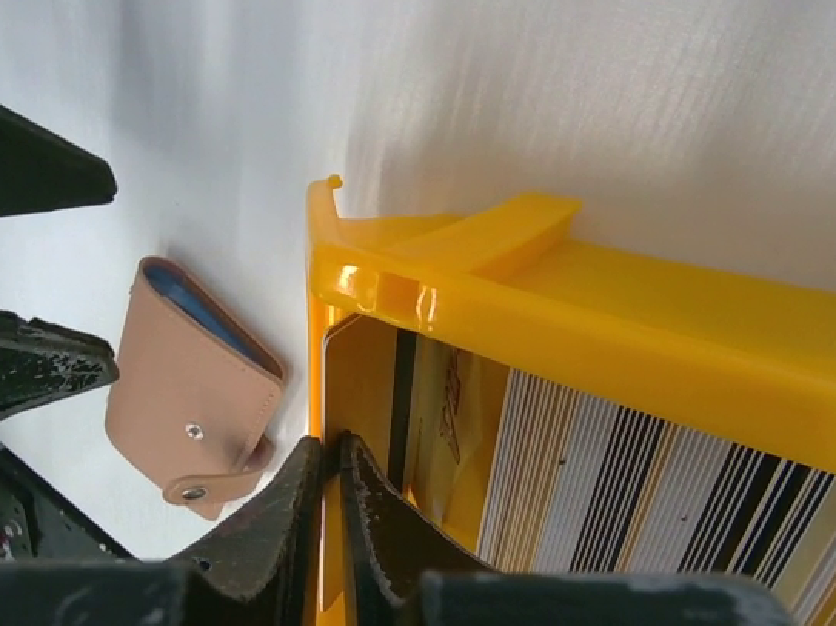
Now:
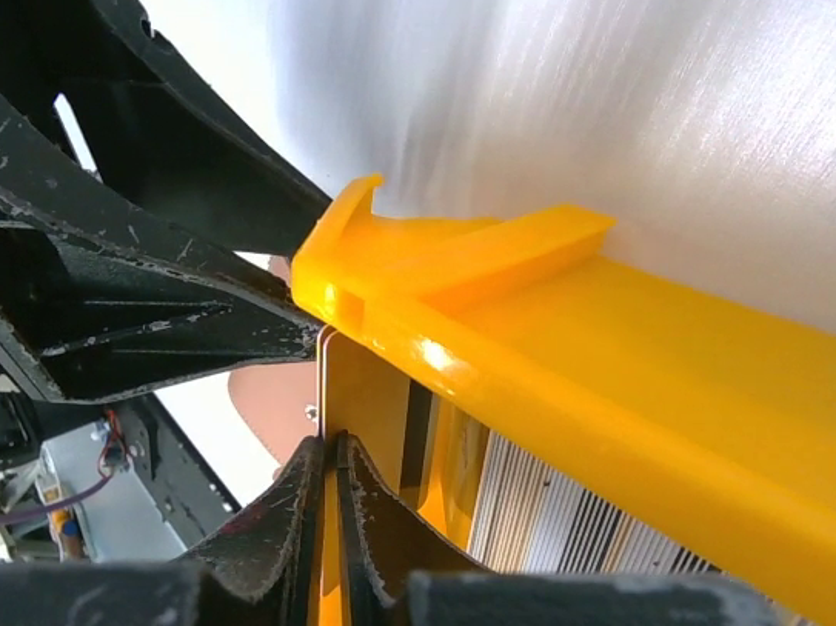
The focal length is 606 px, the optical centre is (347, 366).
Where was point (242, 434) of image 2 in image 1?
[127, 480]
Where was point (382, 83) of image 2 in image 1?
[213, 113]
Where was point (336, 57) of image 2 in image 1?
[168, 95]
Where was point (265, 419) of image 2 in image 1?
[148, 450]
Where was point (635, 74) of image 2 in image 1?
[413, 79]
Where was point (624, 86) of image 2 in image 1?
[407, 90]
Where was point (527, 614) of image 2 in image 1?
on the gripper
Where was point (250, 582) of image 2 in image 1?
on the gripper
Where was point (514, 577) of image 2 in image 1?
on the gripper
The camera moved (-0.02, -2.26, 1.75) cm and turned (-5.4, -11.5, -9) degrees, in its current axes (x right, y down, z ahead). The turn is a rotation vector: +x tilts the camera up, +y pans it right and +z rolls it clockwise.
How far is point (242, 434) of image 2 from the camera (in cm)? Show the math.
In image 1: (127, 480)
Lens distortion: small
Without the rotation = (127, 480) rotated by (5.4, 11.5, 9) degrees = (249, 393)
Disparity in y = 393 - 434 = -41 px
Pixels from centre = 393 - 366 = 27 px
Depth = (focal length * move down - pixels from centre * move ahead) / disparity = (606 * (-2.26) - 27 * 1.75) / (-41) = (-1369.56 - 47.25) / (-41) = -1416.81 / (-41) = 34.6 cm
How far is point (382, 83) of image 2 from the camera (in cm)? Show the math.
In image 1: (213, 113)
Lens distortion: small
Without the rotation = (213, 113) rotated by (5.4, 11.5, 9) degrees = (380, 39)
Disparity in y = 39 - 83 = -44 px
Pixels from centre = 39 - 366 = -327 px
Depth = (focal length * move down - pixels from centre * move ahead) / disparity = (606 * (-2.26) - (-327) * 1.75) / (-44) = (-1369.56 - (-572.25)) / (-44) = -797.31 / (-44) = 18.1 cm
